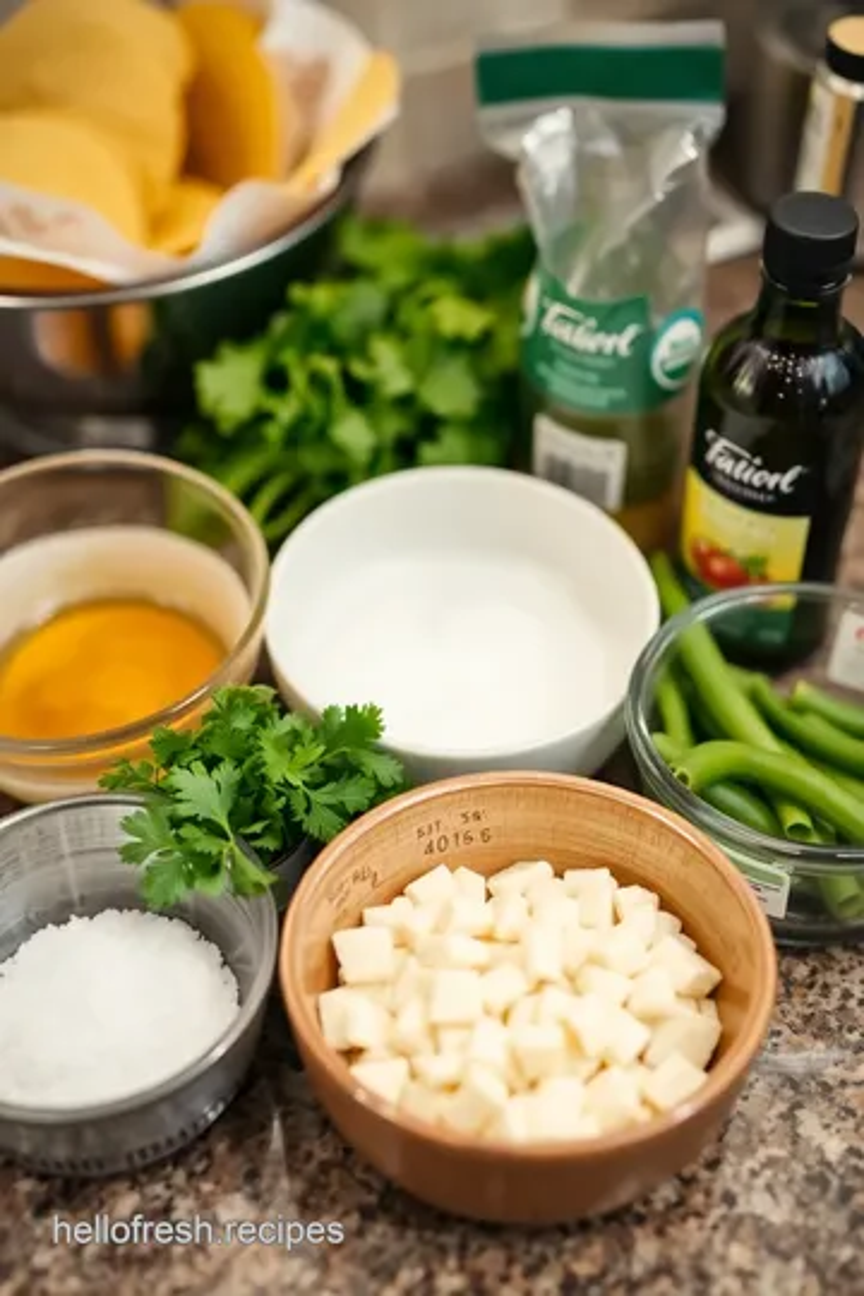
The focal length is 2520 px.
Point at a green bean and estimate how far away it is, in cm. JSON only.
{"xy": [723, 690], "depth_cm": 76.7}
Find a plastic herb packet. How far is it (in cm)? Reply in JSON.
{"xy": [610, 248], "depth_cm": 81.3}
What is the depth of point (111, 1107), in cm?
65.9
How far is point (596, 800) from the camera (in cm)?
71.2
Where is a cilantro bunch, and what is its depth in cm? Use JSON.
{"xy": [368, 373], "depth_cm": 83.5}
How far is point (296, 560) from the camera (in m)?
0.81
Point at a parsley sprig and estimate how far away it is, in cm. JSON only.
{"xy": [248, 793], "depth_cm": 71.3}
